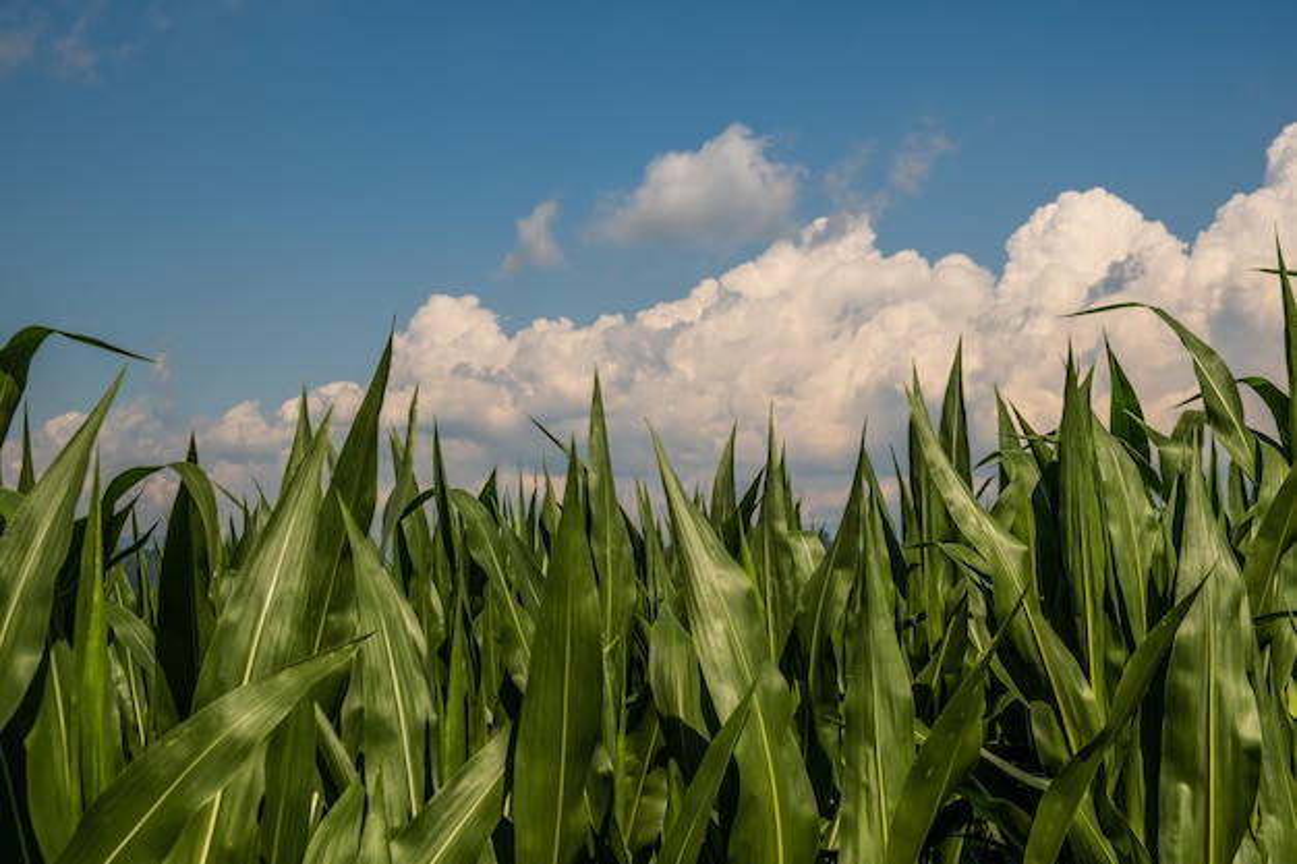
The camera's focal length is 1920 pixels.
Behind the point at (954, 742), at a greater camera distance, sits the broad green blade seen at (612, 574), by fifty-four centimetres.
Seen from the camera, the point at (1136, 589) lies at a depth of two hundred fourteen centimetres.
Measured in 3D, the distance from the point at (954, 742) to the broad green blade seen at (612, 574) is sixty-five centimetres.
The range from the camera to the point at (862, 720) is one hundred eighty-six centimetres.
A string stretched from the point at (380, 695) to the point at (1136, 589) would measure eighty-five centimetres.
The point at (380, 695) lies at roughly one hundred ninety-one centimetres from the camera.
